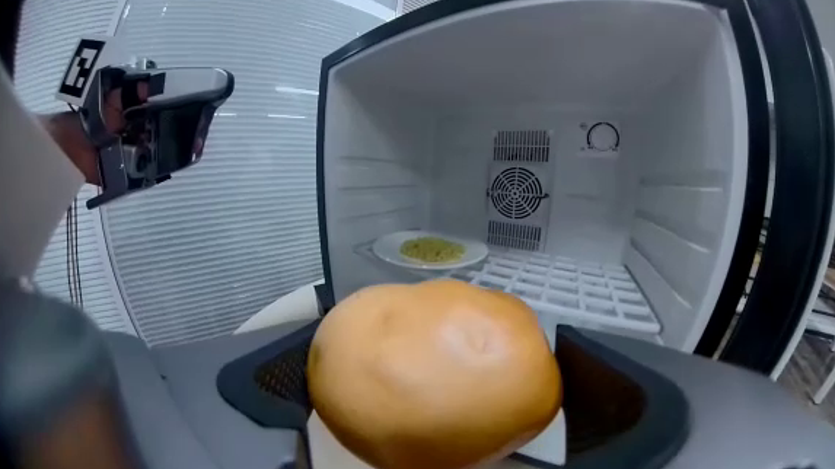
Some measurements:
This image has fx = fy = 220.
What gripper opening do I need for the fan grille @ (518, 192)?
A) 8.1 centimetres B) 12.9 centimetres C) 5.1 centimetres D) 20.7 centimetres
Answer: A
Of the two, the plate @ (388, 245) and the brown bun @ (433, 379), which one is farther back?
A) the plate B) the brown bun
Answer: A
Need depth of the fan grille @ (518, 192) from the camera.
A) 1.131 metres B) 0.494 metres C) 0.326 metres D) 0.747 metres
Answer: C
